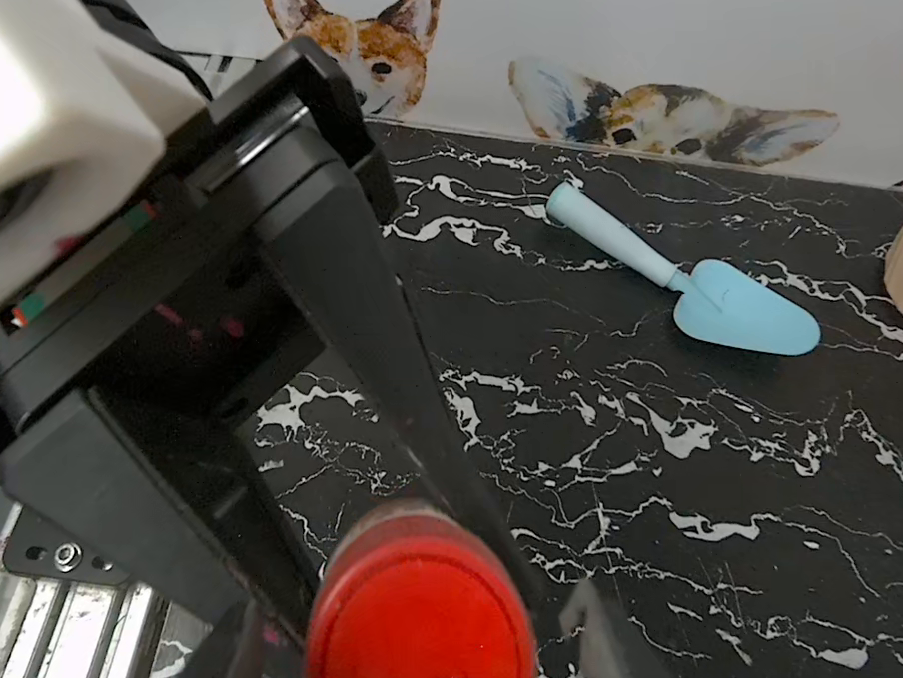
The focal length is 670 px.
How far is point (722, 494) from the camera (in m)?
0.405
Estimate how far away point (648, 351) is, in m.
0.459
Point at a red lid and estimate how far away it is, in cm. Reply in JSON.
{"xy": [419, 669], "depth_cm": 8.6}
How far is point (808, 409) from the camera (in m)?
0.441
